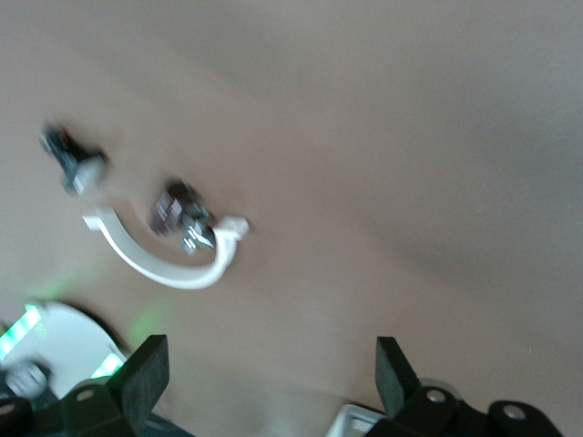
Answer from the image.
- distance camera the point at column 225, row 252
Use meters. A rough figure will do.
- 0.37 m.
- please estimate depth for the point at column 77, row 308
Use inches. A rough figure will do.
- 22 in.
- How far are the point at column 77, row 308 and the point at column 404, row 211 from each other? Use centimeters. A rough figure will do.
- 54 cm.
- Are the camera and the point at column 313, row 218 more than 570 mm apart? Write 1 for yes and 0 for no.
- 0
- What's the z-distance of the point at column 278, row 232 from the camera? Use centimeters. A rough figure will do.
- 37 cm.
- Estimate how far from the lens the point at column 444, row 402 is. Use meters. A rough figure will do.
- 0.10 m.
